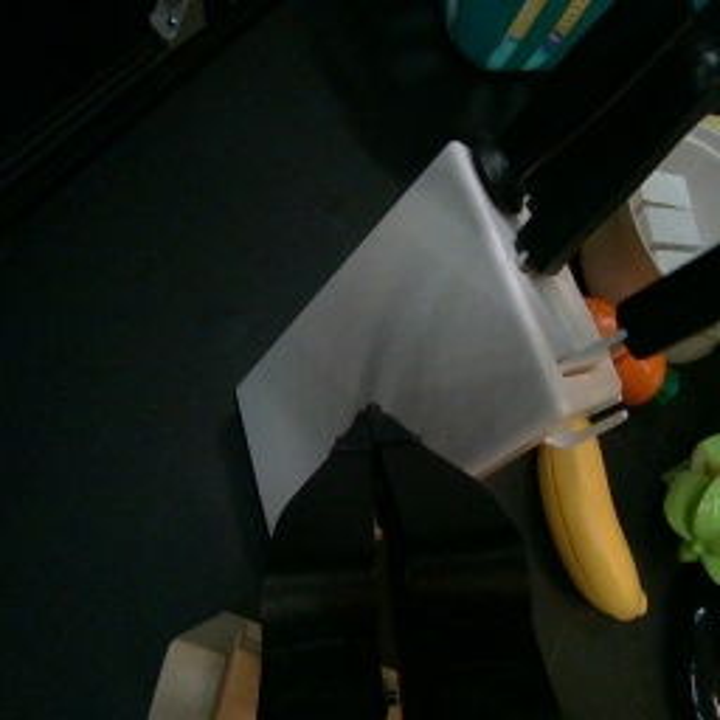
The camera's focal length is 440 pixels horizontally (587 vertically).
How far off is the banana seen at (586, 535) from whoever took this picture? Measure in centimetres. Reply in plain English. Roughly 22.0 centimetres from the viewpoint.
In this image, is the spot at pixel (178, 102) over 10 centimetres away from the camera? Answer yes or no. yes
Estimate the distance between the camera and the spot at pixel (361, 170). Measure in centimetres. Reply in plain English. 26.3 centimetres, roughly.
